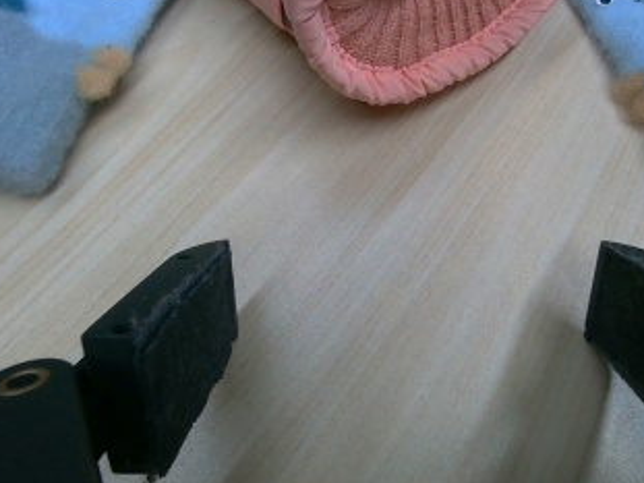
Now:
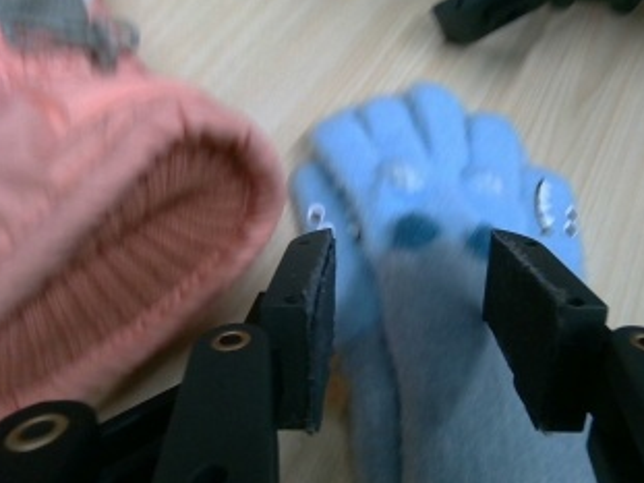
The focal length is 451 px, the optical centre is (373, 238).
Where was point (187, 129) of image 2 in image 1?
out of view
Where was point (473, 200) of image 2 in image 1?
out of view
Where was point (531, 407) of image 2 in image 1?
on the gripper
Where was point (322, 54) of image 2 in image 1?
out of view
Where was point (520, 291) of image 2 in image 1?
on the gripper
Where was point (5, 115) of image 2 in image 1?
out of view
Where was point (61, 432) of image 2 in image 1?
on the gripper
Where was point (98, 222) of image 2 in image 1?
out of view
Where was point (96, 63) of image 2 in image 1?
out of view
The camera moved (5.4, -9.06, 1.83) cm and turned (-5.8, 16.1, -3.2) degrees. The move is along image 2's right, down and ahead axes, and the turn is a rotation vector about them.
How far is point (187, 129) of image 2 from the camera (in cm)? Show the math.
Same point in image 1: out of view, so can't triangulate
Depth ≈ 8.5 cm
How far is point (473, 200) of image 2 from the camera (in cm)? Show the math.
Same point in image 1: out of view, so can't triangulate
Depth ≈ 13.9 cm
